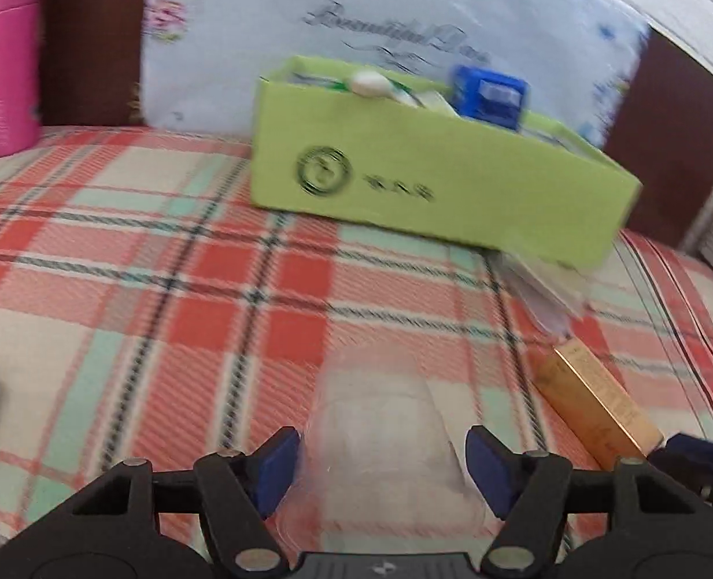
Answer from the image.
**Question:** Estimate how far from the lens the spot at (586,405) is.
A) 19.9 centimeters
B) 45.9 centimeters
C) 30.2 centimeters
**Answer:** A)

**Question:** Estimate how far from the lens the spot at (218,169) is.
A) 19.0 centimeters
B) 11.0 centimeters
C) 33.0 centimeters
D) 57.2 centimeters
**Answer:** C)

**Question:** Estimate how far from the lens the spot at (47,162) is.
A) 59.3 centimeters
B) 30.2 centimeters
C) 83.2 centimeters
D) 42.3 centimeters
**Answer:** B)

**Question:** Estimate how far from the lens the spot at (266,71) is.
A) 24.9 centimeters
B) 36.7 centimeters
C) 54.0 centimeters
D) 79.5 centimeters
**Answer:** B)

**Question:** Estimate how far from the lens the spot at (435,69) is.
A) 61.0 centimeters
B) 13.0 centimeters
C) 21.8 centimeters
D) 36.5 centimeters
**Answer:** D)

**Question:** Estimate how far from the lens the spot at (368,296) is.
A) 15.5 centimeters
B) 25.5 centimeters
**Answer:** B)

